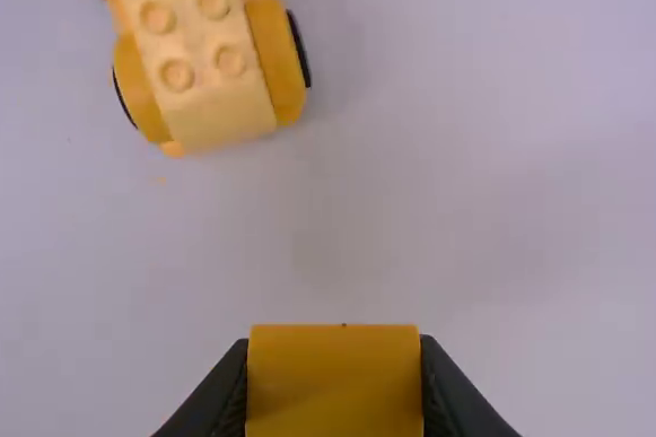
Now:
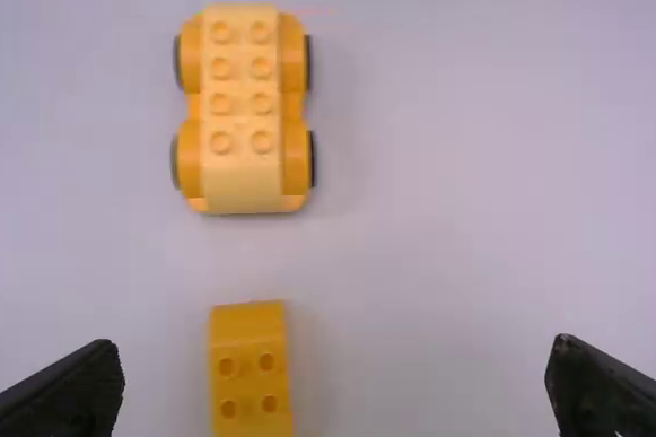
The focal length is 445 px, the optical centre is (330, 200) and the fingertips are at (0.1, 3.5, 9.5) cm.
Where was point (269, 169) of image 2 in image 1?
[250, 95]
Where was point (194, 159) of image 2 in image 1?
[147, 102]
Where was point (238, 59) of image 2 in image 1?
out of view
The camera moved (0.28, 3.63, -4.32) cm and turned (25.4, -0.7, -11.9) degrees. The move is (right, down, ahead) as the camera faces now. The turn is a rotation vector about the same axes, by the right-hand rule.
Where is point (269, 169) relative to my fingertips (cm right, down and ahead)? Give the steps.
In image 1: (250, 95)
Lens distortion: small
Without the rotation = (250, 95) rotated by (-25.4, 0.7, 11.9) degrees = (259, 280)
Parallax in y = 280 − 169 = 111 px
Pixels from centre = 280 − 200 = 80 px
Depth = (focal length × move down − pixels from centre × move ahead) ÷ parallax = (445 × 3.63 − 80 × (-4.32)) ÷ 111 = (1615.35 − (-345.6)) ÷ 111 = 1960.95 ÷ 111 = 17.7 cm
Right of the camera = (x − centre x) × depth ÷ focal length = (269 − 330) × 17.7 ÷ 445 = -2.4 cm
Down from the camera = (y − centre y) × depth ÷ focal length = (169 − 200) × 17.7 ÷ 445 = -1.2 cm
From the fingertips = (right, down, depth) − fingertips = (-2.4, -1.2, 17.7) − (0.1, 3.5, 9.5) = (-2.5, -4.7, 8.2) cm
Is that point where the fingertips would close? no
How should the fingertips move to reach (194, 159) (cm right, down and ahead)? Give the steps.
In image 1: (147, 102)
Lens distortion: small
Without the rotation = (147, 102) rotated by (-25.4, 0.7, 11.9) degrees = (159, 266)
Parallax in y = 266 − 159 = 107 px
Pixels from centre = 266 − 200 = 66 px
Depth = (focal length × move down − pixels from centre × move ahead) ÷ parallax = (445 × 3.63 − 66 × (-4.32)) ÷ 107 = (1615.35 − (-285.12)) ÷ 107 = 1900.47 ÷ 107 = 17.8 cm
Right of the camera = (x − centre x) × depth ÷ focal length = (194 − 330) × 17.8 ÷ 445 = -5.4 cm
Down from the camera = (y − centre y) × depth ÷ focal length = (159 − 200) × 17.8 ÷ 445 = -1.6 cm
From the fingertips = (right, down, depth) − fingertips = (-5.4, -1.6, 17.8) − (0.1, 3.5, 9.5) = (-5.5, -5.1, 8.3) cm
Is that point where the fingertips would close? no
